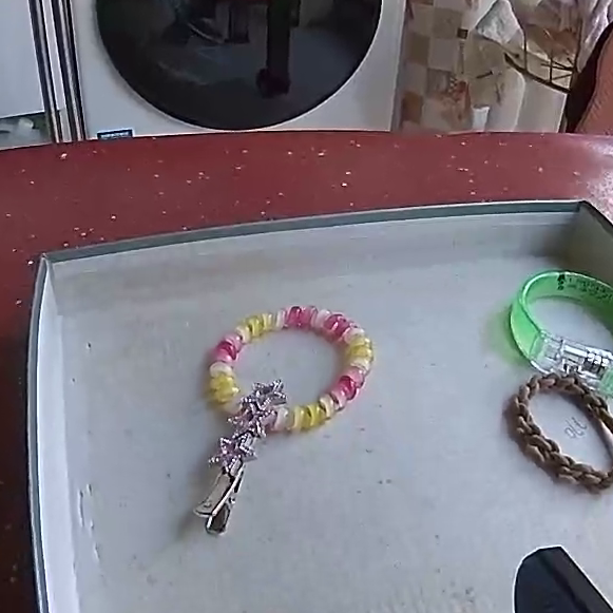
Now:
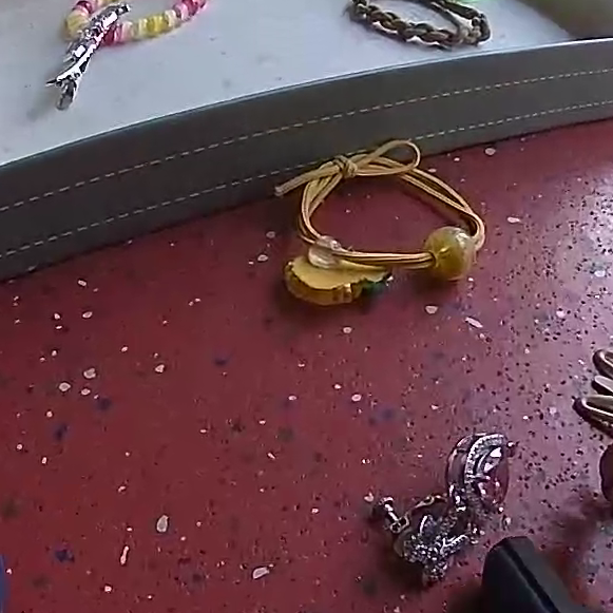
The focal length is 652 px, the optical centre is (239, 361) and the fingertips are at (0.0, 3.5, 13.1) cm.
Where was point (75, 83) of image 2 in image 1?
[229, 508]
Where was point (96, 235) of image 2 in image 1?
out of view
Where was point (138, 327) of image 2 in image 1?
out of view
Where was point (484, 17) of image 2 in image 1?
out of view
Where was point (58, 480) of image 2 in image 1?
out of view
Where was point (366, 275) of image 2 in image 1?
out of view
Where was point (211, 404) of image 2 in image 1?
out of view
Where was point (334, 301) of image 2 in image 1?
out of view
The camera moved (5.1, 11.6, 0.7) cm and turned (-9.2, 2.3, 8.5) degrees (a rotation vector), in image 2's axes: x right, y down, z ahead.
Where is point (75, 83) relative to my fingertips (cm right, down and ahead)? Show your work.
Same point in image 1: (229, 508)
Lens distortion: too large to triangulate
Depth ~ 21.6 cm
Right of the camera ~ -5.9 cm
Down from the camera ~ -10.1 cm
From the fingertips = (right, down, depth) - fingertips = (-5.9, -10.1, 21.6) - (0.0, 3.5, 13.1) = (-5.9, -13.6, 8.5) cm
Would the fingertips close on that exact spot? no
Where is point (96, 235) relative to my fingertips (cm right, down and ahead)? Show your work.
Same point in image 1: out of view, so can't triangulate
Depth ~ 17.1 cm
Right of the camera ~ -3.9 cm
Down from the camera ~ -3.4 cm
From the fingertips = (right, down, depth) - fingertips = (-3.9, -3.4, 17.1) - (0.0, 3.5, 13.1) = (-3.9, -6.9, 4.0) cm
Would the fingertips close on that exact spot? no
